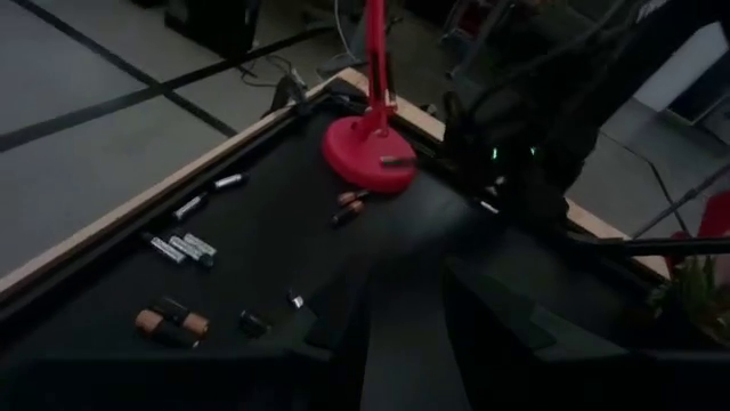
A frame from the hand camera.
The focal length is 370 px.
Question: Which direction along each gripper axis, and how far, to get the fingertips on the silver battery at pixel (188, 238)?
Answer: Left: 0.178 m; down: 0.088 m; forward: 0.218 m.

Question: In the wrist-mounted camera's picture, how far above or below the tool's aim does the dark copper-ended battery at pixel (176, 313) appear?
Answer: Down: 0.122 m.

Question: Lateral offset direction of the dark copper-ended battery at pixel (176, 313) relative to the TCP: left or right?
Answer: Left.

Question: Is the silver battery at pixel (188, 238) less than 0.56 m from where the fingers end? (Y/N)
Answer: Y.

